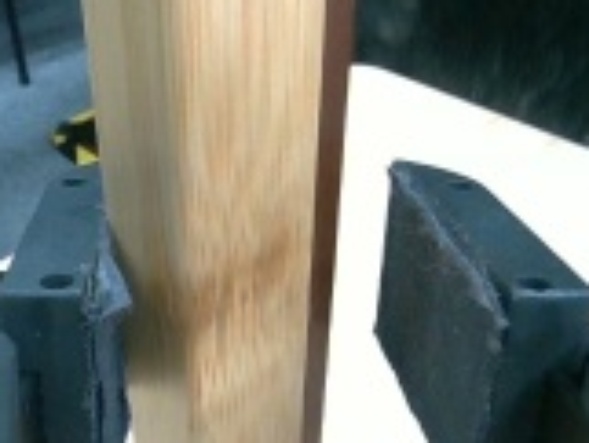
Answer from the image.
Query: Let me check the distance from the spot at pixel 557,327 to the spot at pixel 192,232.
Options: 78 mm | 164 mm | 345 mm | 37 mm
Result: 37 mm
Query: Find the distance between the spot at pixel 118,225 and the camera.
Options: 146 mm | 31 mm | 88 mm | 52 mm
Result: 88 mm
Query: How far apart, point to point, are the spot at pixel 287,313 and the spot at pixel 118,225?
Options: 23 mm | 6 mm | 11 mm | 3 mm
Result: 23 mm
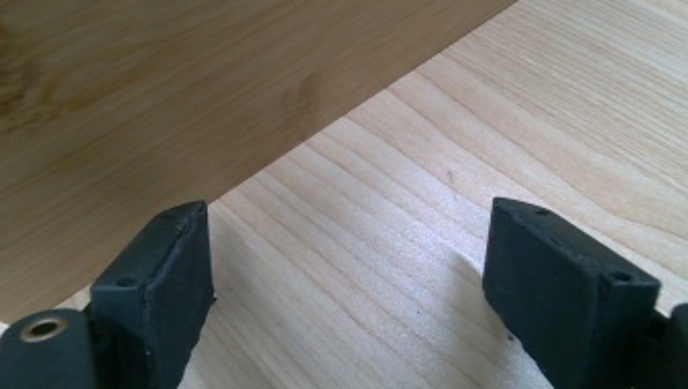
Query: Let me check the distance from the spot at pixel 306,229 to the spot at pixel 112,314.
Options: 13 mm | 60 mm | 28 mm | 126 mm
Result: 60 mm
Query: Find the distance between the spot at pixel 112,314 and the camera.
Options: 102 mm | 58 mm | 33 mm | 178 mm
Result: 58 mm
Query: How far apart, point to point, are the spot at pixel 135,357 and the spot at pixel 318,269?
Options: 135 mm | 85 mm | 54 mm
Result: 54 mm
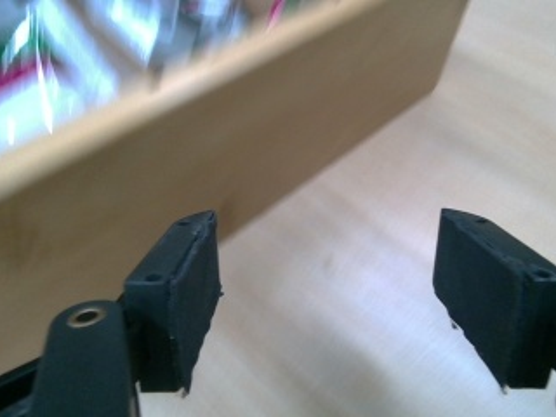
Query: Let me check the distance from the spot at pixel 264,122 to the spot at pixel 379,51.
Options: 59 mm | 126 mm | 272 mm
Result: 59 mm
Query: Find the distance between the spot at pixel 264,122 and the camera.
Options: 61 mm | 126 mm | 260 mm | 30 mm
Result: 126 mm
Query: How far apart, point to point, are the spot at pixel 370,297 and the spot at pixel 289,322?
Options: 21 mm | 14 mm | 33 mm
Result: 33 mm
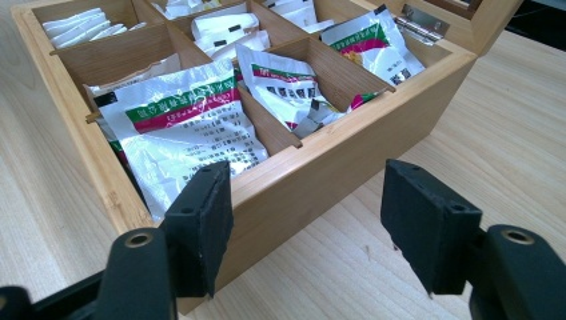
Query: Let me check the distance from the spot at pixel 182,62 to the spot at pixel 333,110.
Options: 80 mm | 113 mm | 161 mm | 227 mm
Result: 113 mm
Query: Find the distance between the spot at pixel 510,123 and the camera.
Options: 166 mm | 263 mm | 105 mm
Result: 263 mm
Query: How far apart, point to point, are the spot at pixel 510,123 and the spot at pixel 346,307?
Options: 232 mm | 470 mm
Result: 232 mm
